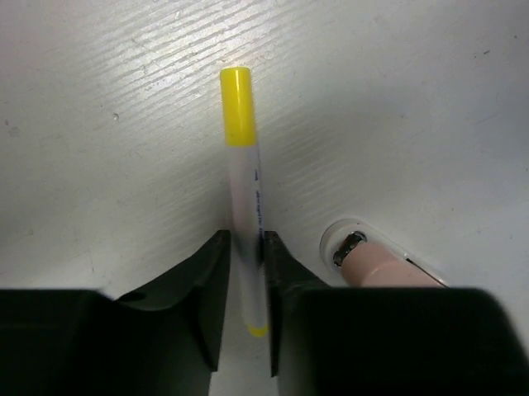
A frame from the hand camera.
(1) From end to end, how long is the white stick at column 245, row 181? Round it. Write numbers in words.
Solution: five inches
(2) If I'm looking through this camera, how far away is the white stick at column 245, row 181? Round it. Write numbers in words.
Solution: six inches
